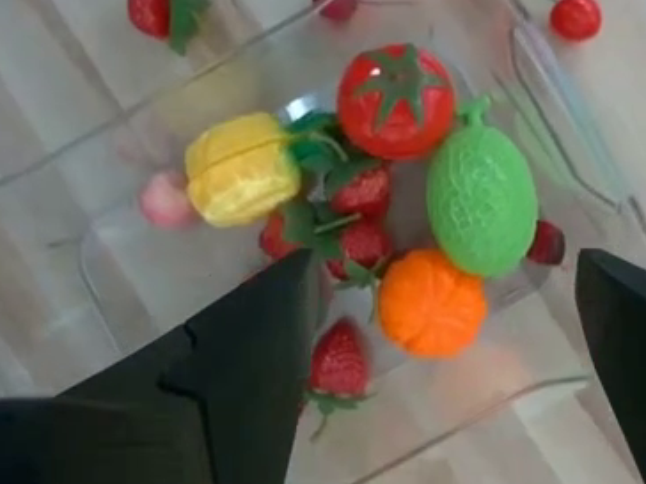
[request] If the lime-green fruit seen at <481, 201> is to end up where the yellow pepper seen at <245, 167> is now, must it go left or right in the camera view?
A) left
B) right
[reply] A
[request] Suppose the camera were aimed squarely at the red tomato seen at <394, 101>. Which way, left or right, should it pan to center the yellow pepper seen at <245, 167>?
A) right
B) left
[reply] B
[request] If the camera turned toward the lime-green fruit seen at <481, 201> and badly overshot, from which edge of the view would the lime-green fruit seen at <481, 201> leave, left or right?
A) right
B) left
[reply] B
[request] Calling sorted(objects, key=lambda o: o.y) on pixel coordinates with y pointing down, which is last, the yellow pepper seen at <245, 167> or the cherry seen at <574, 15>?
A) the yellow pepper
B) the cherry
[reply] A
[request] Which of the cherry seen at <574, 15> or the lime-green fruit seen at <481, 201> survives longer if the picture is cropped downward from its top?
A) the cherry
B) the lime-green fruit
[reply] B
